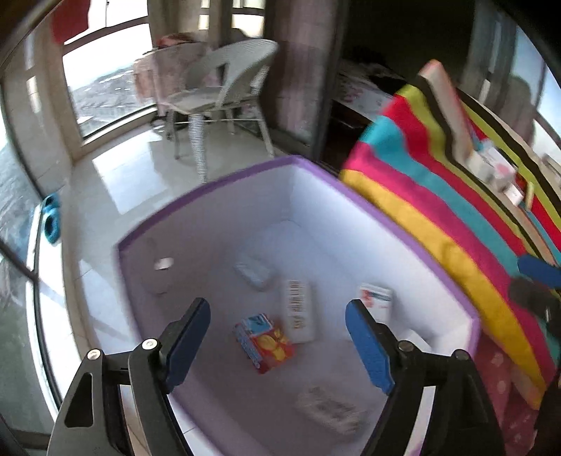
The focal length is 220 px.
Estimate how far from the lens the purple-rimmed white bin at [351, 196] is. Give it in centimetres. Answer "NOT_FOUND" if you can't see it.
The z-distance from the camera to the purple-rimmed white bin at [351, 196] is 22.3cm.
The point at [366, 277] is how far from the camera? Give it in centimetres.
Along the camera's viewing axis, the point at [366, 277] is 26.5cm out.
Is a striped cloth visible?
Yes
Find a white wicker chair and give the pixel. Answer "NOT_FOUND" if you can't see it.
[224, 77]
